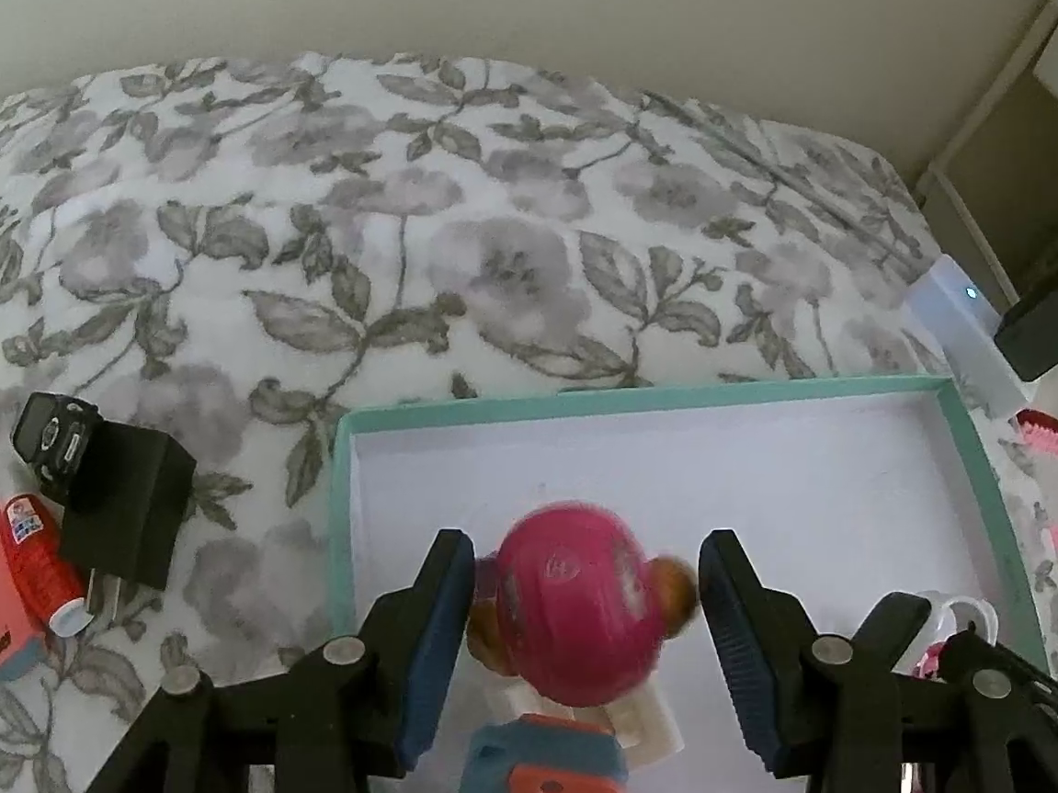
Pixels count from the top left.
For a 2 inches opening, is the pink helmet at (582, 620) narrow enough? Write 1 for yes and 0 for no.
1
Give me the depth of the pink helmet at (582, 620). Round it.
Approx. 0.09 metres
